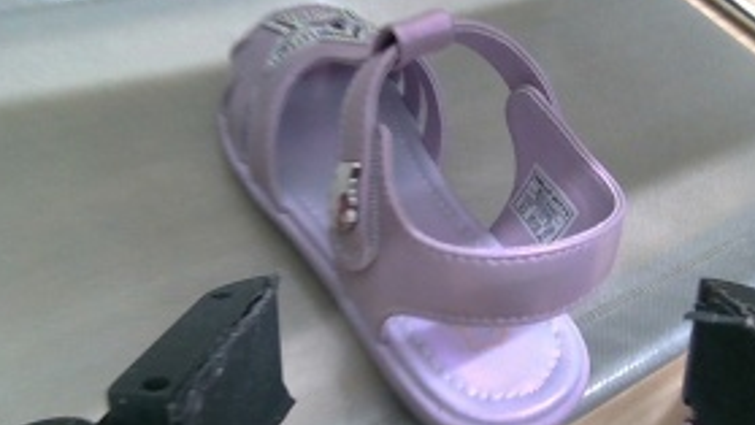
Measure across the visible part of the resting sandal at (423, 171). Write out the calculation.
True size ≈ 14.5 cm
Edge pixels: (304, 9), (583, 388)
Size in the image = √((583 − 304)² + (388 − 9)²) = 471 px
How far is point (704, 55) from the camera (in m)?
0.30
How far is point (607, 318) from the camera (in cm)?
19.1
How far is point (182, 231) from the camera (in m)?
0.19
